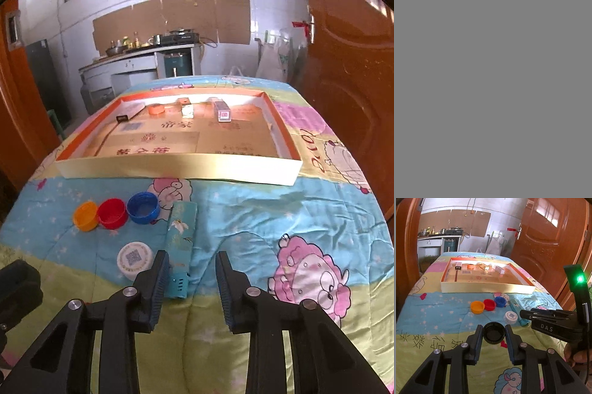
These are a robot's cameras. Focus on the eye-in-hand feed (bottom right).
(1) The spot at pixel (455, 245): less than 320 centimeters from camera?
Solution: Yes
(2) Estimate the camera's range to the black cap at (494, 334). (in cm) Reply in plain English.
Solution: The black cap at (494, 334) sits 11.7 centimeters from the camera.
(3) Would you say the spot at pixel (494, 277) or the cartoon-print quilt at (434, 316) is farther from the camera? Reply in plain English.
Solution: As for the spot at pixel (494, 277) and the cartoon-print quilt at (434, 316), the farther away is the spot at pixel (494, 277).
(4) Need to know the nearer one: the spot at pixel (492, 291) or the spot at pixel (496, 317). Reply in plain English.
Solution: Of the spot at pixel (492, 291) and the spot at pixel (496, 317), the lower depth value goes to the spot at pixel (496, 317).
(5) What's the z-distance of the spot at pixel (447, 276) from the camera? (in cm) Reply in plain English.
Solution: The depth at the spot at pixel (447, 276) is 27.7 centimeters.
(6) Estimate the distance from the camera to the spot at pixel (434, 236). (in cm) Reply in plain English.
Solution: In this image, the depth of the spot at pixel (434, 236) is roughly 110.2 centimeters.
